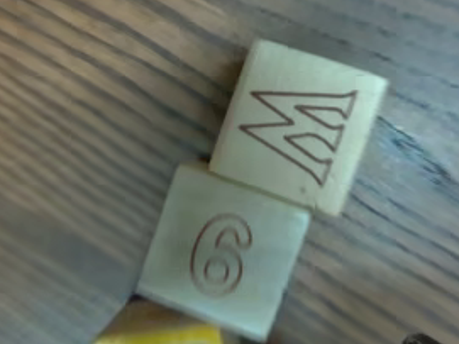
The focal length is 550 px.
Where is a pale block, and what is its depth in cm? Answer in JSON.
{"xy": [305, 102], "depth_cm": 11.3}
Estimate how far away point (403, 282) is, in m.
0.14
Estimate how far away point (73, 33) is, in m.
0.15
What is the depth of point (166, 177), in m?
0.15
